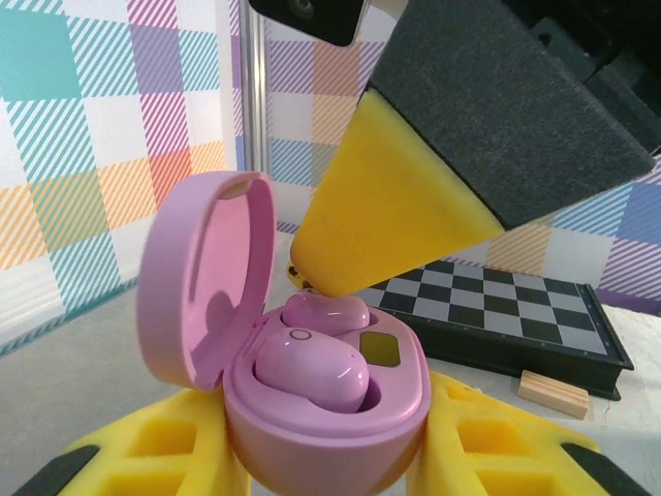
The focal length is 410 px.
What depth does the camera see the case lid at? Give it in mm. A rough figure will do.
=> Roughly 82mm
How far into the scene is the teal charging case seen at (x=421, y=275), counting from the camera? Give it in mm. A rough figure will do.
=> Can't see any teal charging case
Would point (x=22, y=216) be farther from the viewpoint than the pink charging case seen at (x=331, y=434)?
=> Yes
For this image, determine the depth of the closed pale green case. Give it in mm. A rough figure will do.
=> Not in view
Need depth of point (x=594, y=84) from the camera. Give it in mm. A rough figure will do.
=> Roughly 73mm
